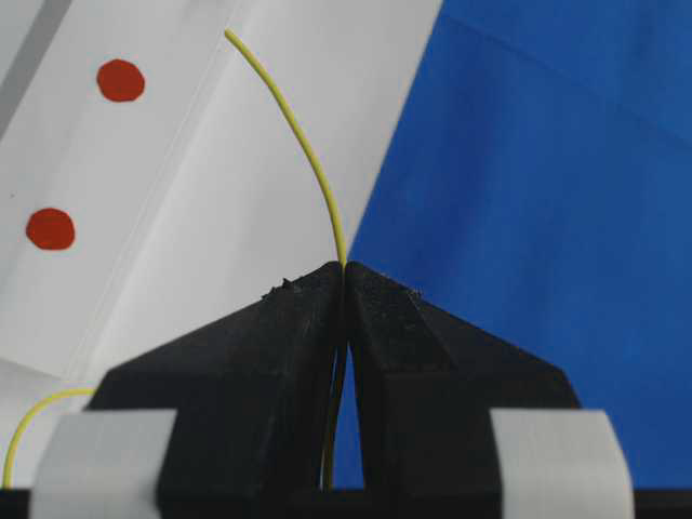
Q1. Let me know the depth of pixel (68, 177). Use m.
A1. 0.250 m

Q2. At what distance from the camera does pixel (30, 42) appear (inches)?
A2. 10.3 in

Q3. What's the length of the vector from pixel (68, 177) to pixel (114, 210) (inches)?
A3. 0.8 in

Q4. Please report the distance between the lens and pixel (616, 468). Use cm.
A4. 6.3 cm

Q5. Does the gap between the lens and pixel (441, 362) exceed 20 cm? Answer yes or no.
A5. no

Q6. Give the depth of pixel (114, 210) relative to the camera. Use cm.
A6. 25.4 cm

